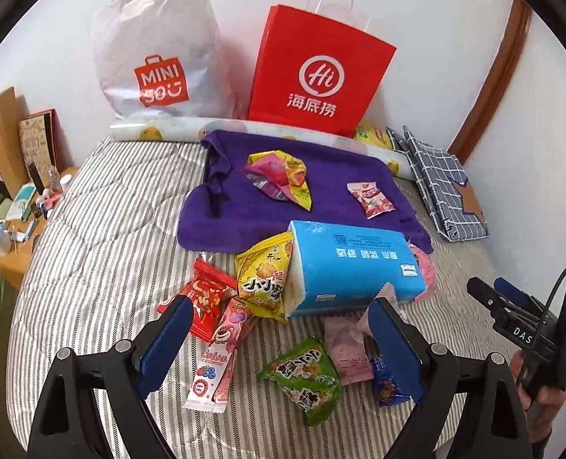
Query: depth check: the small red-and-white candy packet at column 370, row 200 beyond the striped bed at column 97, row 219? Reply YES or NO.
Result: YES
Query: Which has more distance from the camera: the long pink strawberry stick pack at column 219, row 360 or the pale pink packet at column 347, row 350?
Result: The pale pink packet
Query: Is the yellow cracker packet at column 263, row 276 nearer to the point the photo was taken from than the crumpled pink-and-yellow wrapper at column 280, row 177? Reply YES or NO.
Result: YES
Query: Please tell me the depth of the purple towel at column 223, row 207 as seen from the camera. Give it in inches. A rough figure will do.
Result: 12 in
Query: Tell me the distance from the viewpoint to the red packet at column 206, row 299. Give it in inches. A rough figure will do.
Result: 8 in
